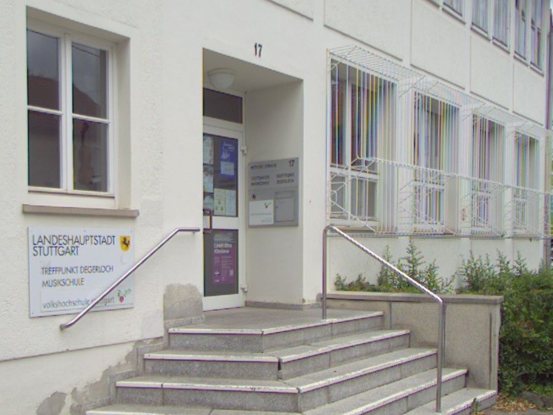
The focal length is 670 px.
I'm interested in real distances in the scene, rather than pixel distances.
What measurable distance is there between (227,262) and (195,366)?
9.13 feet

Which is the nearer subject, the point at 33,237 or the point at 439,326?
the point at 33,237

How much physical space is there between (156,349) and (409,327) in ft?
10.4

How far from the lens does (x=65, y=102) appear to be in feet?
18.0

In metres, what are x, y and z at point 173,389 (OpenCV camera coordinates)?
(-0.84, 1.43, 5.36)

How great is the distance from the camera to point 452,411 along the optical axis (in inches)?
258

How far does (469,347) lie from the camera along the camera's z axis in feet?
24.6

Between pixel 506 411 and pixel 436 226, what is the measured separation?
10.5ft

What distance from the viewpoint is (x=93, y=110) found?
20.6ft

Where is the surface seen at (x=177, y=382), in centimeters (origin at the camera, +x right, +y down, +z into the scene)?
(-80, 137, 536)

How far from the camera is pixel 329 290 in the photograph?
823 centimetres

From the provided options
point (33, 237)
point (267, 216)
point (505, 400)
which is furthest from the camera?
point (267, 216)

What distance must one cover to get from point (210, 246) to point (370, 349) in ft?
7.38

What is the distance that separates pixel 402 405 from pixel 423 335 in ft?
4.97

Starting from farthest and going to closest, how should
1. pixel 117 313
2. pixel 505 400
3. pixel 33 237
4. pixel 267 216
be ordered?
1. pixel 267 216
2. pixel 505 400
3. pixel 117 313
4. pixel 33 237

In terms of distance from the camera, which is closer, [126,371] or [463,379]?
[126,371]

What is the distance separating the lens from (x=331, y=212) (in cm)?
911

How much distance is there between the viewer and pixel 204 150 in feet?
26.6

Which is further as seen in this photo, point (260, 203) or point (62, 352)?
point (260, 203)

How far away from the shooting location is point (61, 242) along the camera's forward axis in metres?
5.05

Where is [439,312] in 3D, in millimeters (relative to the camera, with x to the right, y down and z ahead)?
(1719, 1107, 7665)

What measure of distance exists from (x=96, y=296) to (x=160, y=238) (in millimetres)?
941

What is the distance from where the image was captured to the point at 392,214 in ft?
28.2
